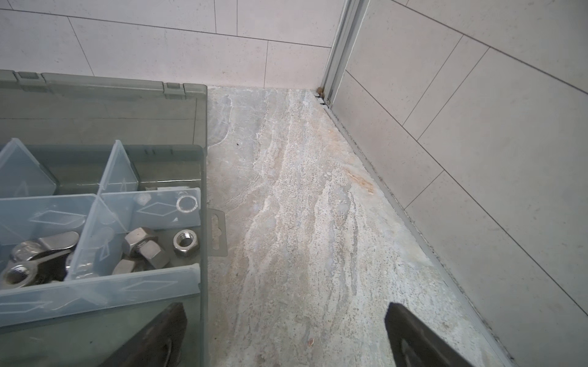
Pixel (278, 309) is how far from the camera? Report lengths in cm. 18.8
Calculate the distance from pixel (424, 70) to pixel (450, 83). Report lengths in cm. 4.5
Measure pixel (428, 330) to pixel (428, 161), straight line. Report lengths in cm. 29.9
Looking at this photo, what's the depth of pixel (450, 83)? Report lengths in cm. 26.4
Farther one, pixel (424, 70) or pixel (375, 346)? pixel (424, 70)
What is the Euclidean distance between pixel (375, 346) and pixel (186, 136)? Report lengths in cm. 32.9
